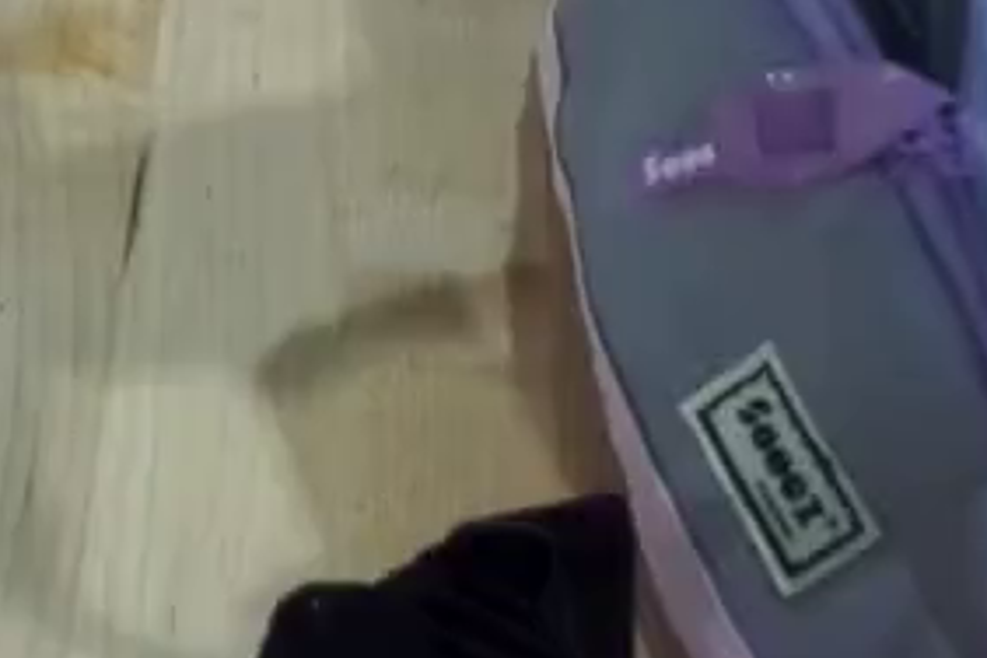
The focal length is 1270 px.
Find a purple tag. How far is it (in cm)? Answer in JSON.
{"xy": [799, 127], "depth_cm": 20.0}
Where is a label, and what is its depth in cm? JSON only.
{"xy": [775, 470], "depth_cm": 21.7}
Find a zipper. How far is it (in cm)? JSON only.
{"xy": [932, 166], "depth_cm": 19.6}
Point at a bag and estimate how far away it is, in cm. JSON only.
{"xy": [785, 50], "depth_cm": 20.6}
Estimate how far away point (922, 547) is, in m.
0.200
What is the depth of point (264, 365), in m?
0.265
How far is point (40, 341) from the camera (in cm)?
25.6
